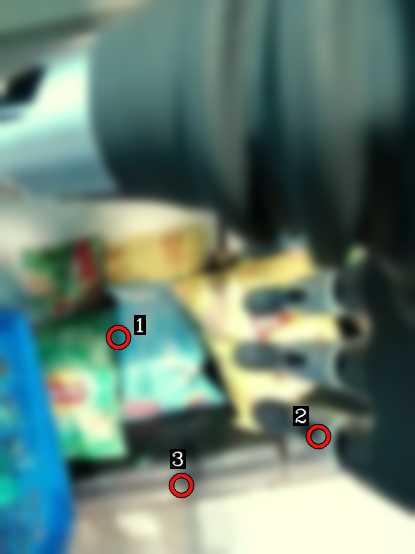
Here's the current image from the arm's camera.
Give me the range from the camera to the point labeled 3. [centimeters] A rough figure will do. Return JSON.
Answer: {"result_cm": 55}
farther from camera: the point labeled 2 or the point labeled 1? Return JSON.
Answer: {"result": "point labeled 1"}
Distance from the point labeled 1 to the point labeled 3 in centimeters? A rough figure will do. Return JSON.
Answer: {"result_cm": 23}
